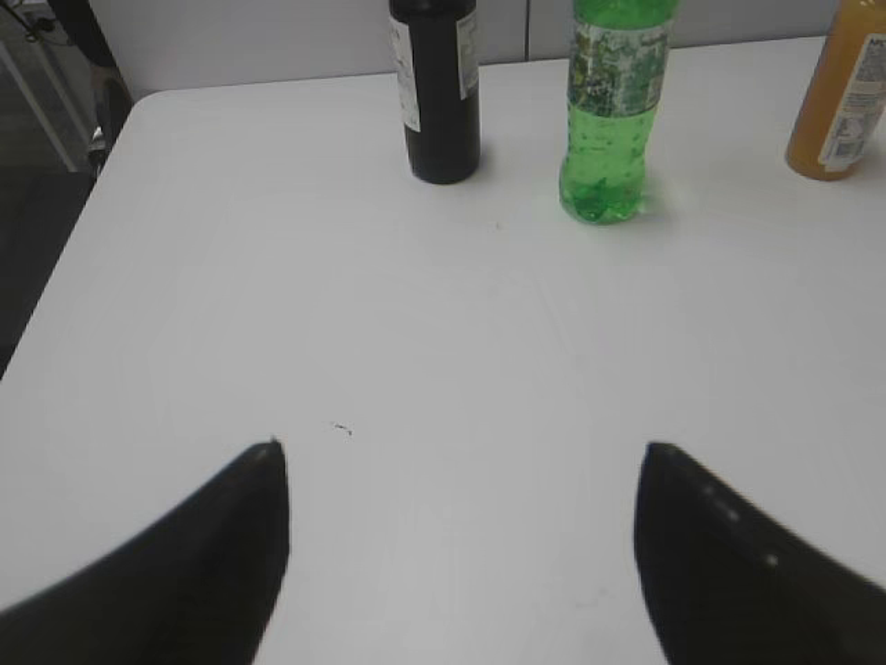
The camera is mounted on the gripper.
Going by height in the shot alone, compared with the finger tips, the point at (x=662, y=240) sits higher.
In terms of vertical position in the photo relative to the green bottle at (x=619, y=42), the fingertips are further down.
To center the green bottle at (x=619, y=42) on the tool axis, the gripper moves 9.2 centimeters right and 8.0 centimeters up.
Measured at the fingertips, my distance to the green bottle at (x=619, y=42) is 33.3 centimeters.
